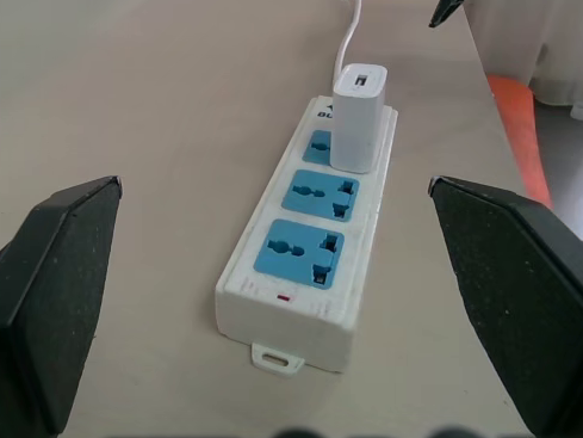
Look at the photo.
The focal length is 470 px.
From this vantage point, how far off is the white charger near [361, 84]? 24.0 cm
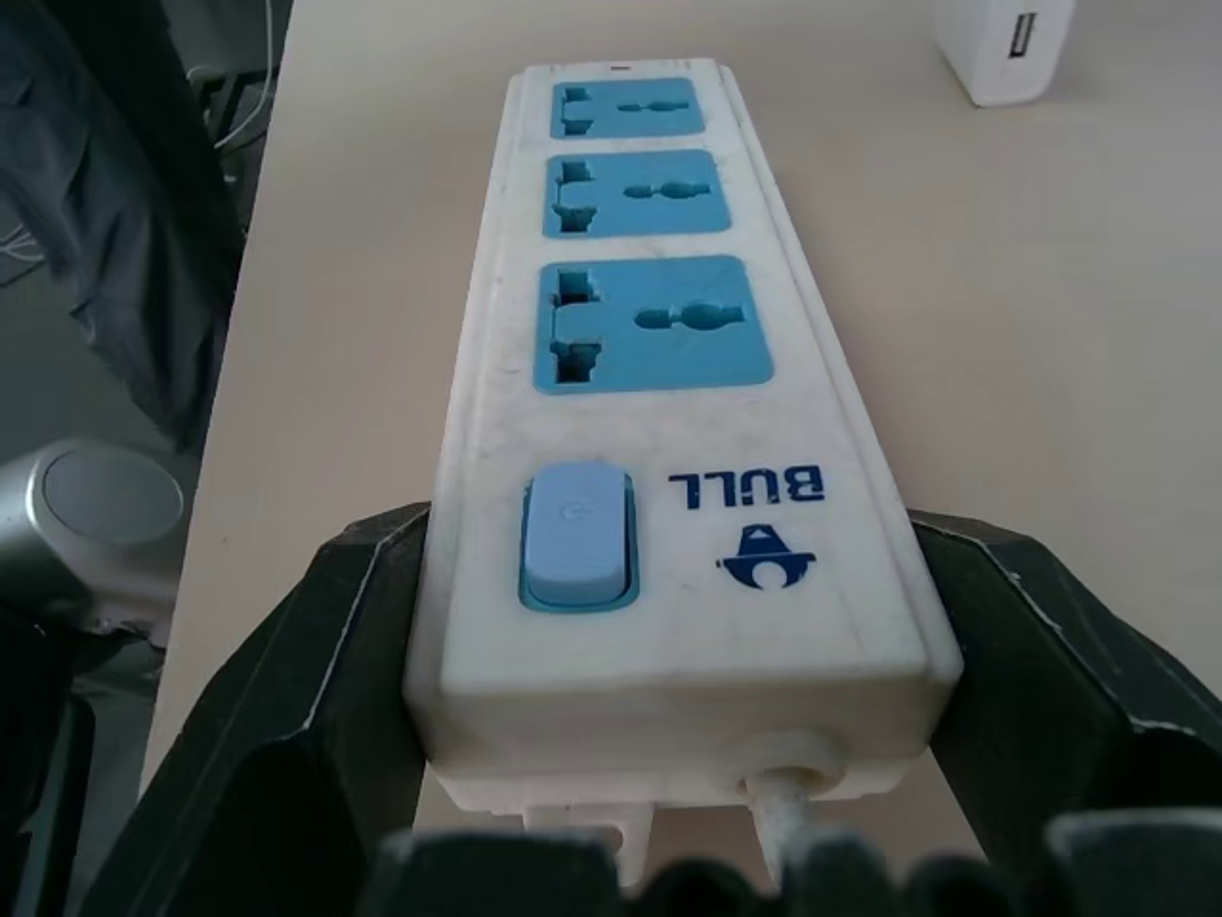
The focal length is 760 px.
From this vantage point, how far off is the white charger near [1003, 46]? 19.5 cm
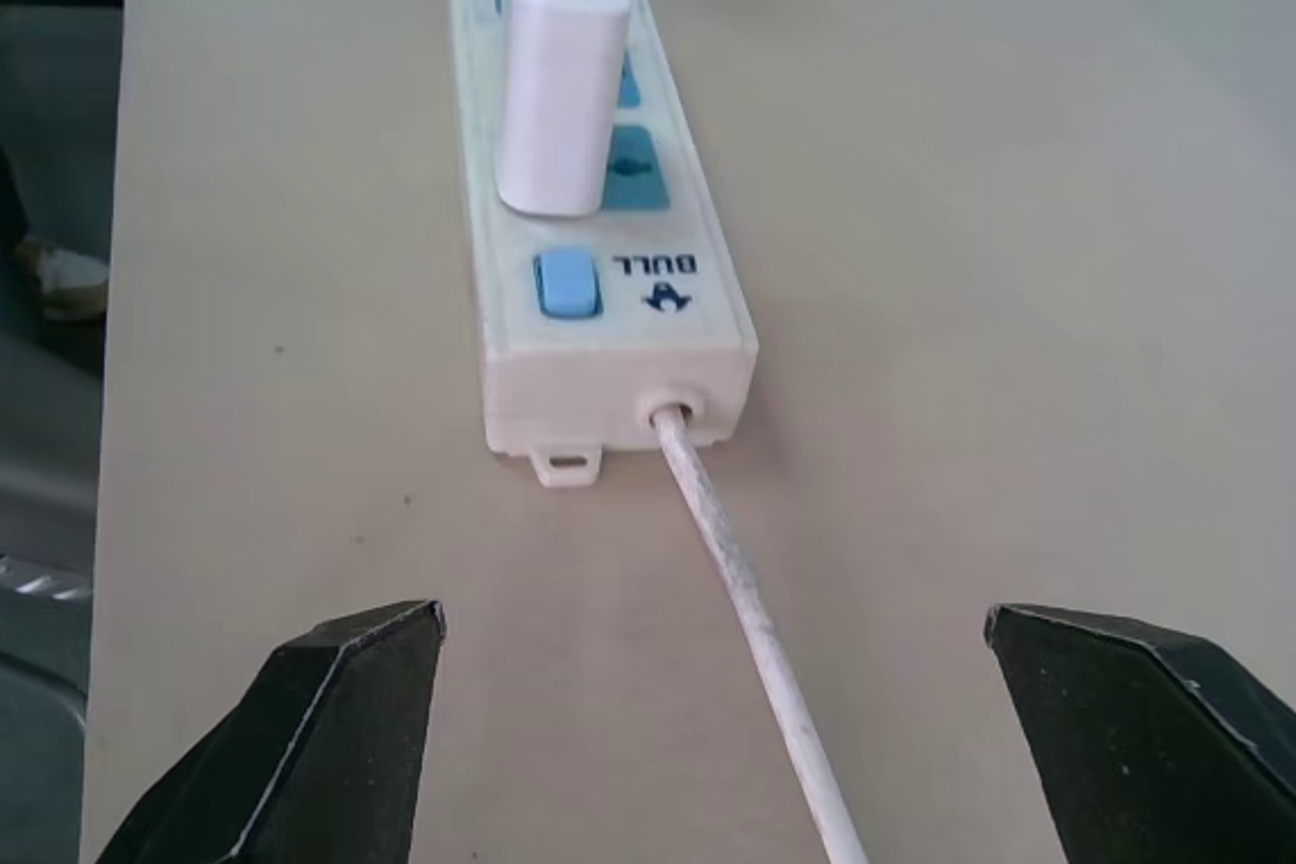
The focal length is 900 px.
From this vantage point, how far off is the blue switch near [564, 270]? 18.1 cm
